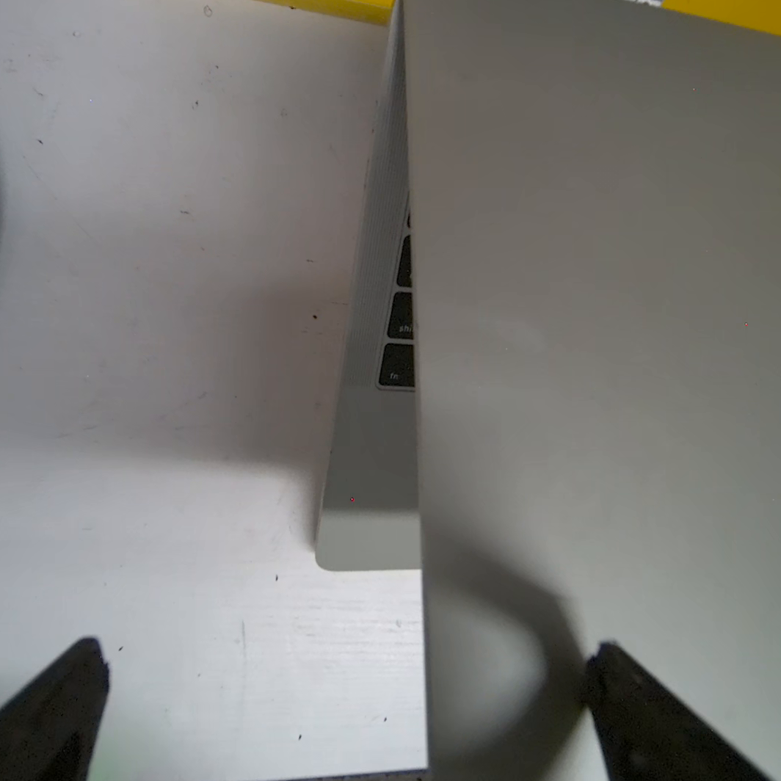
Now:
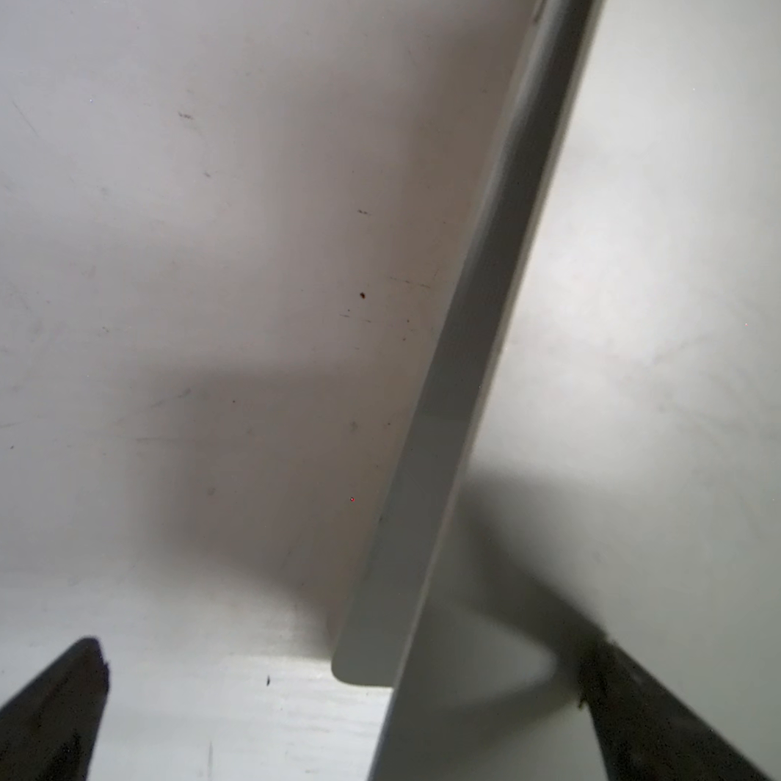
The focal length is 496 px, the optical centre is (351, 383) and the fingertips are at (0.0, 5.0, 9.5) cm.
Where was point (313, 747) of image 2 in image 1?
[311, 619]
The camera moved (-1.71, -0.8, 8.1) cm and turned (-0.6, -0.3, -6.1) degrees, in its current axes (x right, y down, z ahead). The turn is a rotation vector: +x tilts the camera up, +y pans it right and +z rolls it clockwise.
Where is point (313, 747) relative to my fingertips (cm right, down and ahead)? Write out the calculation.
Match in image 1: (311, 619)
Lens distortion: small
Corrected for the turn = (311, 619) rotated by (0.6, 0.3, 6.1) degrees = (289, 607)
Disparity in y = 607 - 747 = -140 px
Pixels from centre = 607 - 383 = 224 px
Depth = (focal length × move down - pixels from centre × move ahead) / disparity = (496 × (-0.8) - 224 × 8.1) / (-140) = (-396.8 - 1814.4) / (-140) = -2211.2 / (-140) = 15.8 cm
Right of the camera ≈ -1.2 cm
Down from the camera ≈ 10.9 cm
Offset = (right, down, depth) - fingertips = (-1.2, 10.9, 15.8) - (0.0, 5.0, 9.5) = (-1.2, 5.9, 6.3) cm
Would closing now pinch that exact spot? no
